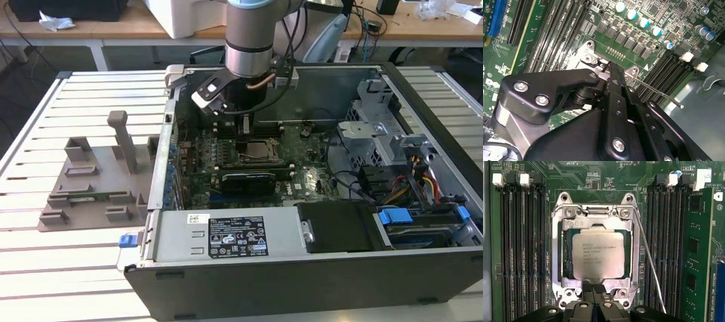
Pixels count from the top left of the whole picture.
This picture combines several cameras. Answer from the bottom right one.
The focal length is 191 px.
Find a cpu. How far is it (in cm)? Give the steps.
Location: (598, 255)
Edge pixels: (572, 253), (624, 253)
Span in pixels = 624 − 572 = 52 px
Real span ≈ 4.4 cm
Distance = focal length × real span / span in pixels = 191 × 4.4 / 52 = 16.2 cm
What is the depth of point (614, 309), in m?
0.103
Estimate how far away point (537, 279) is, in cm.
16.6
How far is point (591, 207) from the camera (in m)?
0.160
